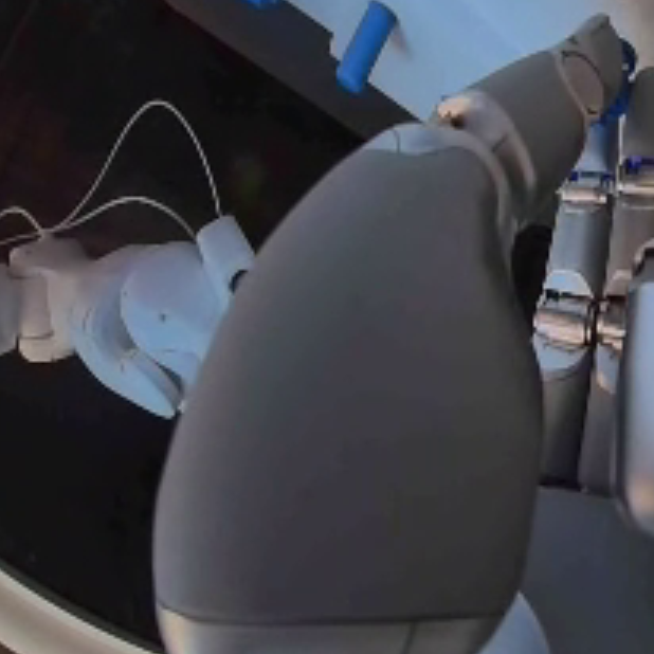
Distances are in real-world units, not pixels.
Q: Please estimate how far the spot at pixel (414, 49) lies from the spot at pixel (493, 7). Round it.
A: Roughly 8 centimetres
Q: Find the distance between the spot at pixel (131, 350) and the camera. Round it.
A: Roughly 35 centimetres
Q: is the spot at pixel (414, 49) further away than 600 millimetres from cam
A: No
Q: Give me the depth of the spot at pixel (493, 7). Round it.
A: Roughly 15 centimetres
